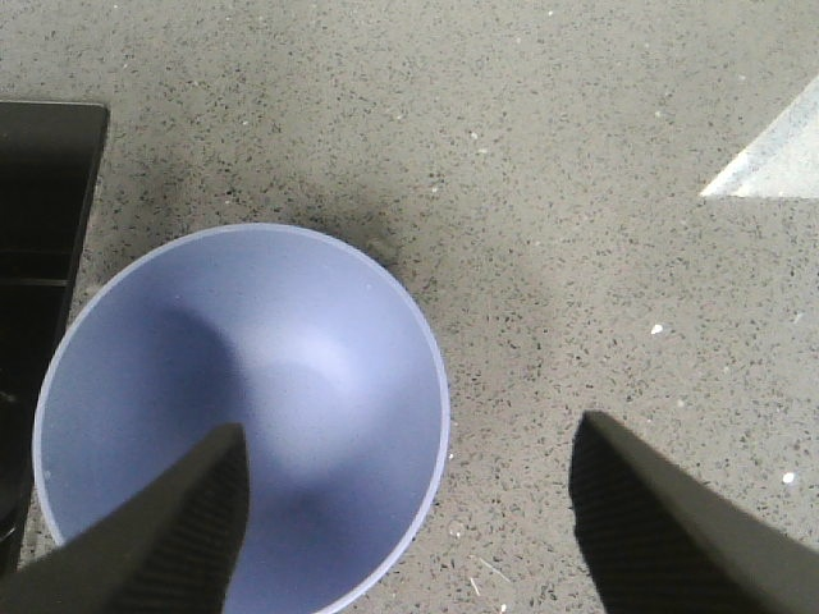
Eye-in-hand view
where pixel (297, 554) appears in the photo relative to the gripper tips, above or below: Below
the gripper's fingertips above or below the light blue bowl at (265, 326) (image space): Below
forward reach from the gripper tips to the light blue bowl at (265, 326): 16.1 centimetres
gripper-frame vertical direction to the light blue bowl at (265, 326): Down
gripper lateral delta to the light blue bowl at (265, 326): Left by 6.5 centimetres
